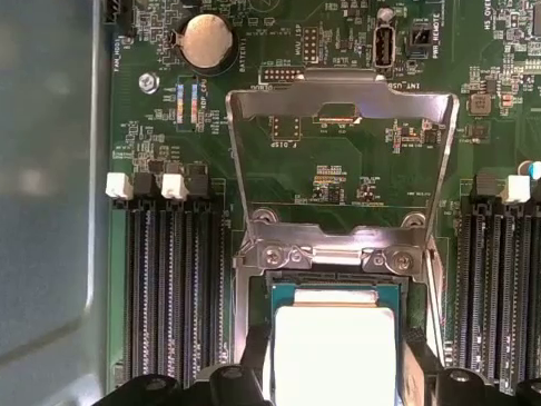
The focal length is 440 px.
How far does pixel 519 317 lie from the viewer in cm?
14.8

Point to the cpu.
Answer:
(336,373)

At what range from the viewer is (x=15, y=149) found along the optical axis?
13.3 cm

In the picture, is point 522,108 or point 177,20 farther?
point 177,20

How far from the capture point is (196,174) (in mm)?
169

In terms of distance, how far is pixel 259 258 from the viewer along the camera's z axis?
6.37 inches

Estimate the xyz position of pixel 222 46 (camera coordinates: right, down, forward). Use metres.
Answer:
(-0.018, -0.058, 0.163)

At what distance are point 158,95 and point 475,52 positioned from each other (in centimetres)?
11.9

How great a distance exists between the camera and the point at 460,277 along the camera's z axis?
0.152 meters

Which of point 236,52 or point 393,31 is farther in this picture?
point 236,52

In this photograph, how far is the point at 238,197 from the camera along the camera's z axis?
0.551 ft

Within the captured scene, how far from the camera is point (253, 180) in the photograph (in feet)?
0.545

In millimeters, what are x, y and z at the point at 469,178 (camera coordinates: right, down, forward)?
(71, -9, 153)

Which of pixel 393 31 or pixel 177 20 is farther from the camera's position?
pixel 177 20

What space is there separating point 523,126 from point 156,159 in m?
0.136

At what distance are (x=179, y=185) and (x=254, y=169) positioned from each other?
0.094 feet

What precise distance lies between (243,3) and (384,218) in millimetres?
96

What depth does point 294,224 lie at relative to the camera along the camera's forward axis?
0.521ft
